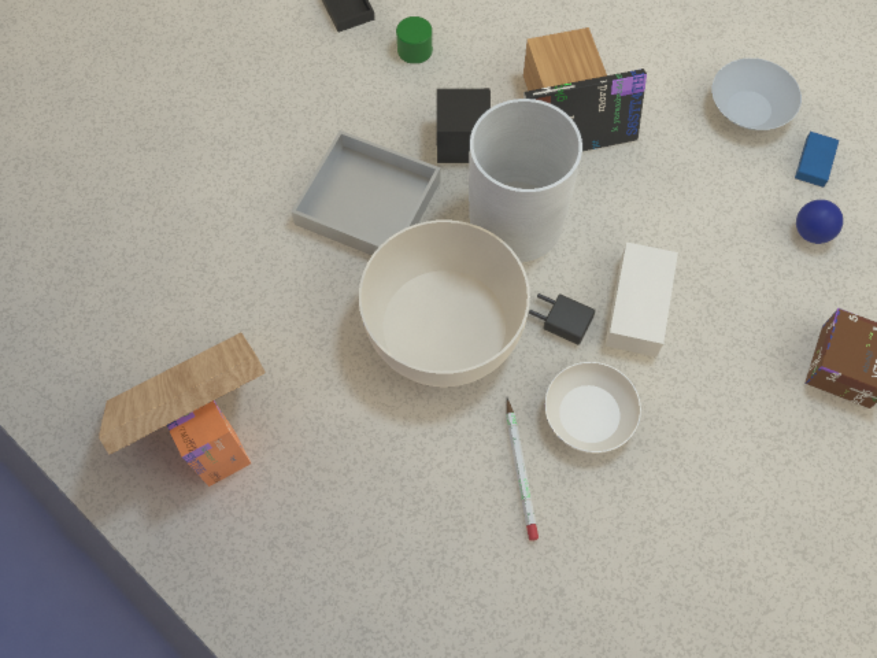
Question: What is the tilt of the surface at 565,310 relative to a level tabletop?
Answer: 0°

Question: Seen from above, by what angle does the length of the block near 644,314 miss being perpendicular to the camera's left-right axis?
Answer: 15°

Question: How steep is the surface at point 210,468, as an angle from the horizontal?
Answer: 90°

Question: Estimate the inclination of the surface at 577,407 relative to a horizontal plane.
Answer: 0°

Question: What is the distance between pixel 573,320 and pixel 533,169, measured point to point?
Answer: 16.1 cm

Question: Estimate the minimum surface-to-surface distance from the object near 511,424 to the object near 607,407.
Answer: 2.8 cm

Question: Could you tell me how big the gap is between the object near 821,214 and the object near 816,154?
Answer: 3.5 cm

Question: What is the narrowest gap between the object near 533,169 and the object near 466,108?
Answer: 2.6 cm

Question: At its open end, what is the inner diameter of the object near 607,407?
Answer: 8.3 cm

